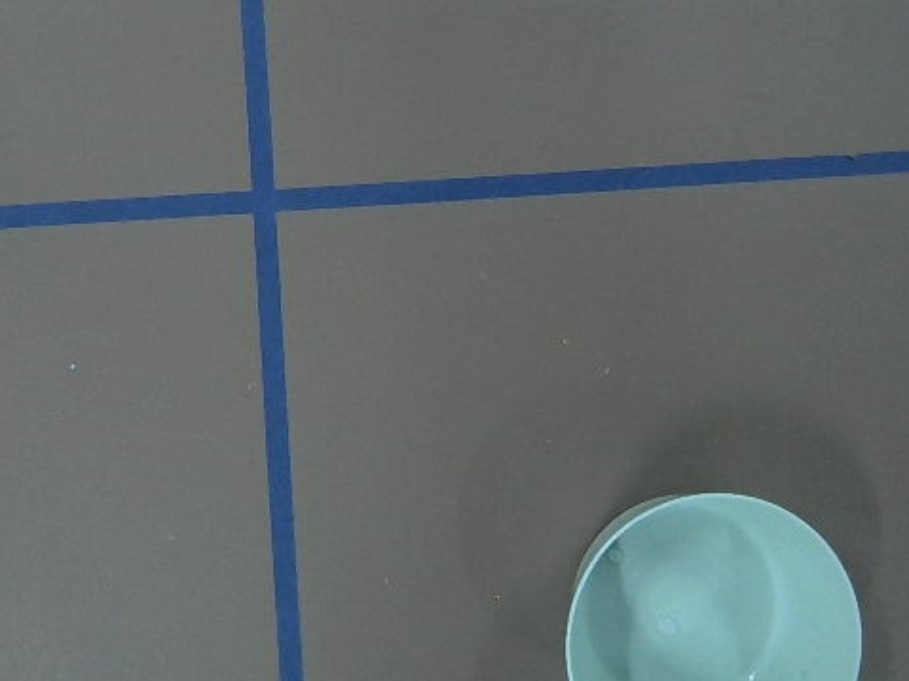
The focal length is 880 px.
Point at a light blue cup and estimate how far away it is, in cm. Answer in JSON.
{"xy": [712, 604], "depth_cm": 39.8}
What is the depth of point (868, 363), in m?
0.407
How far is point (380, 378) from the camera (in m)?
0.394
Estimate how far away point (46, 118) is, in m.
0.388
